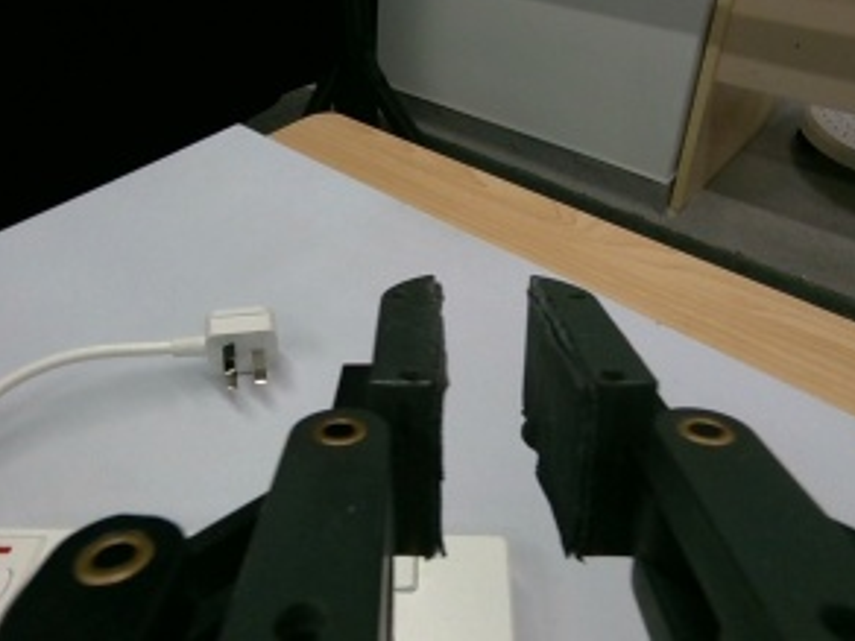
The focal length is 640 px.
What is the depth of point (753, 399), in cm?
31.6
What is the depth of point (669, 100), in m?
1.355
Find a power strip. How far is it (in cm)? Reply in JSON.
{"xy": [452, 589], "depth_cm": 22.7}
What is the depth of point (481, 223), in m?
0.471
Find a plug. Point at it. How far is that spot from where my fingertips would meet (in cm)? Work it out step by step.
Where the fingertips would meet: at (476, 338), depth ≈ 11.2 cm
Plug: at (238, 335), depth ≈ 31.8 cm
Forward = object depth − fingertip depth = 31.8 − 11.2 = 20.6 cm
Right of the fingertips ≈ -10.2 cm
Down from the fingertips ≈ 1.4 cm
Straight-line distance = √(forward² + right² + down²) = √(20.6² + (-10.2)² + 1.4²) = 23.0 cm
